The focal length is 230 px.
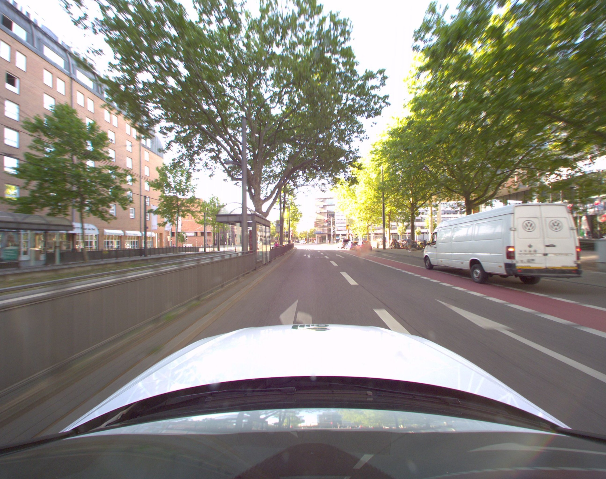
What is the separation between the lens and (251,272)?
974 cm

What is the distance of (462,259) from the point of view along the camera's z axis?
29.6ft

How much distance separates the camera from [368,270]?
11.8 meters

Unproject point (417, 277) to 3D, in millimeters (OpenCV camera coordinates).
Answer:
(4496, 1602, 9226)

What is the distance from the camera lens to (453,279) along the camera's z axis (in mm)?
8778

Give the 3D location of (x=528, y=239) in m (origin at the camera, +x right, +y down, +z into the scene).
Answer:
(6.29, 0.04, 6.45)

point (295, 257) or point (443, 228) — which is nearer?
point (443, 228)

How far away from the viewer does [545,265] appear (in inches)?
251

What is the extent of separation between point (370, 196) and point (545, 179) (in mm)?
21195

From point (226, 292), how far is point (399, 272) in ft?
27.0

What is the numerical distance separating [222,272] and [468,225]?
29.9ft

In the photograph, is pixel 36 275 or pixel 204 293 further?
pixel 36 275

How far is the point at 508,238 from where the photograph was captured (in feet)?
22.2

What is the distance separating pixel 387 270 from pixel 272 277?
19.4 feet

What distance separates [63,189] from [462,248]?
969 inches

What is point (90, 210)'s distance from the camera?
52.4ft

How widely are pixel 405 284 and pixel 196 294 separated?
6.50 metres

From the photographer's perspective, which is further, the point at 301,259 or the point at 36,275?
the point at 301,259

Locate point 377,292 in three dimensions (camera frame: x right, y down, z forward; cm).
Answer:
(206, 157, 668)

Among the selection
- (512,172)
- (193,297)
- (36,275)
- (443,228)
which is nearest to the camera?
(193,297)

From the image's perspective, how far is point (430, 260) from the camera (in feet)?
39.0

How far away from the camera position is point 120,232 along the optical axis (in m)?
35.6

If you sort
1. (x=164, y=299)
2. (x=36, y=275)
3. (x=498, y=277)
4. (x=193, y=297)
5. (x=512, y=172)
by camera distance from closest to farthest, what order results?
(x=164, y=299)
(x=193, y=297)
(x=498, y=277)
(x=36, y=275)
(x=512, y=172)
